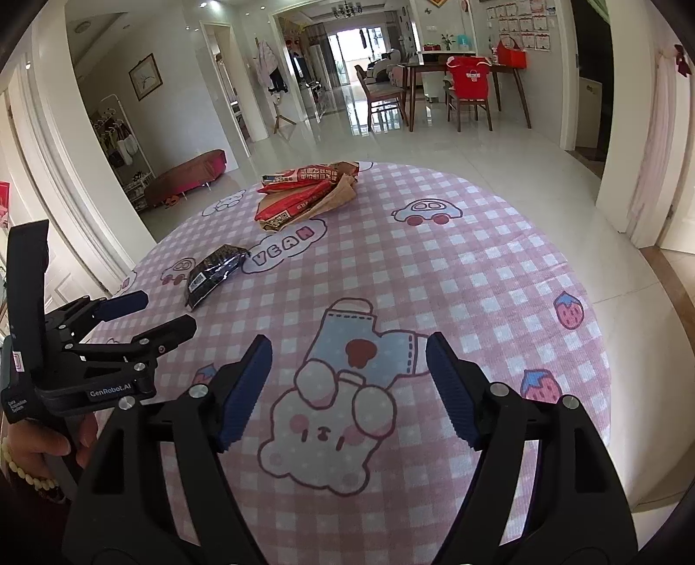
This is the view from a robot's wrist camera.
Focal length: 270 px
<question>Work out how far the cloth at (478, 261) is from the camera's viewpoint. Use m. Tell me briefly. If it isn't there, say "absent".</question>
<answer>About 0.195 m.</answer>
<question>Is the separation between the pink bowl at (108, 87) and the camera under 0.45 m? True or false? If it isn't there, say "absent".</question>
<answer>absent</answer>
<question>I want to know how far the red package at (304, 191) is from pixel (424, 125). Use m. Tell me briefly. If it isn't there, say "absent".</question>
<answer>Estimated: 2.879 m.</answer>
<question>Tell me the distance between the camera and the black wrapper. Use m. Tell me briefly. If it isn't there, say "absent".</question>
<answer>Estimated at 0.251 m.</answer>
